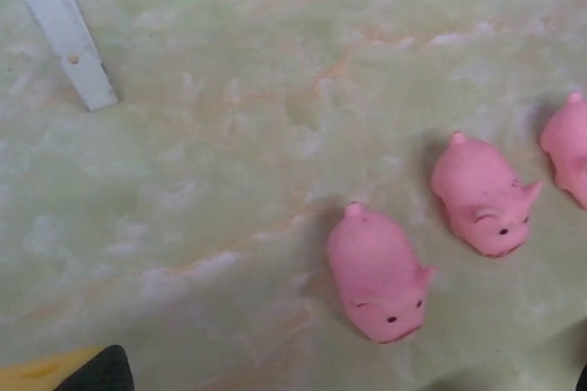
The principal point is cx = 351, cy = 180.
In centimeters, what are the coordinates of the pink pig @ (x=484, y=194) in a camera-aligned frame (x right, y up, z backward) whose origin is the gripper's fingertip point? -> [4.9, 2.4, -9.7]
